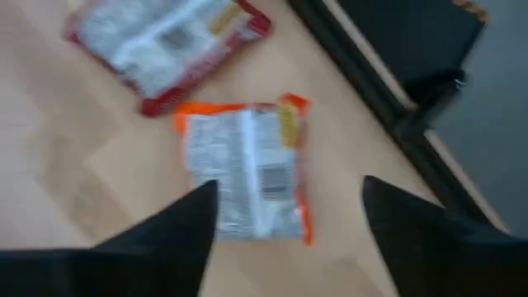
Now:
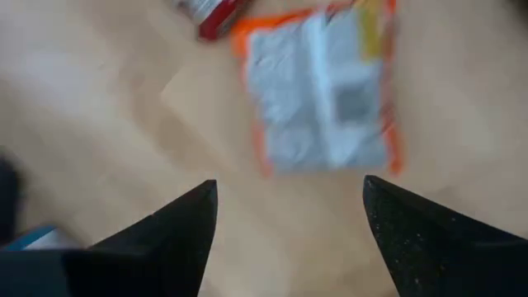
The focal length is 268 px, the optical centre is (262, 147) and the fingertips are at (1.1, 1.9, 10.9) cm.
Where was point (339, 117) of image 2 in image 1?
[264, 192]
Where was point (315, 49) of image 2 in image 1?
[246, 134]
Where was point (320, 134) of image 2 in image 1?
[248, 205]
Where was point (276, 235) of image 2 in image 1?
out of view
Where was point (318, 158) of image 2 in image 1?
[245, 228]
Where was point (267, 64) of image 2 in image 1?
[204, 142]
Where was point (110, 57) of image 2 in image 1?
[36, 118]
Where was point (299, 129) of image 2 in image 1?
[229, 201]
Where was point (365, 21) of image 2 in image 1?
[285, 118]
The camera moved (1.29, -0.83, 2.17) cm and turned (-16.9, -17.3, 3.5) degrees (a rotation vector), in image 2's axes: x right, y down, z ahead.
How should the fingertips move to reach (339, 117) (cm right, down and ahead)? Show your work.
Match in image 1: (264, 192)
Lens distortion: small
Without the rotation = (264, 192) rotated by (16.9, 17.3, -3.5) degrees = (348, 109)
Shift in x = 348 - 339 = 9 px, too small to triangulate
Estimated depth ~ 17.9 cm
Right of the camera = (x - centre x) * depth / focal length = (339 - 262) * 17.9 / 268 = 5.1 cm
Down from the camera = (y - centre y) * depth / focal length = (117 - 147) * 17.9 / 268 = -2.0 cm
Offset = (right, down, depth) - fingertips = (5.1, -2.0, 17.9) - (1.1, 1.9, 10.9) = (4.0, -3.9, 7.0) cm
If I closed now, would that point be between the fingertips? no
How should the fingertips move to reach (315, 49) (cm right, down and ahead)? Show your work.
Match in image 1: (246, 134)
Lens distortion: small
Without the rotation = (246, 134) rotated by (16.9, 17.3, -3.5) degrees = (327, 47)
Shift in x = 327 - 315 = 12 px
Pixels from centre = 327 - 262 = 65 px
Depth = (focal length * move right - pixels from centre * move ahead) / shift = (268 * 1.29 - 65 * 2.17) / 12 = (345.72 - 141.05) / 12 = 204.67 / 12 = 17.1 cm
Right of the camera = (x - centre x) * depth / focal length = (315 - 262) * 17.1 / 268 = 3.4 cm
Down from the camera = (y - centre y) * depth / focal length = (49 - 147) * 17.1 / 268 = -6.3 cm
Offset = (right, down, depth) - fingertips = (3.4, -6.3, 17.1) - (1.1, 1.9, 10.9) = (2.3, -8.2, 6.2) cm
If I closed now, would that point be between the fingertips? no
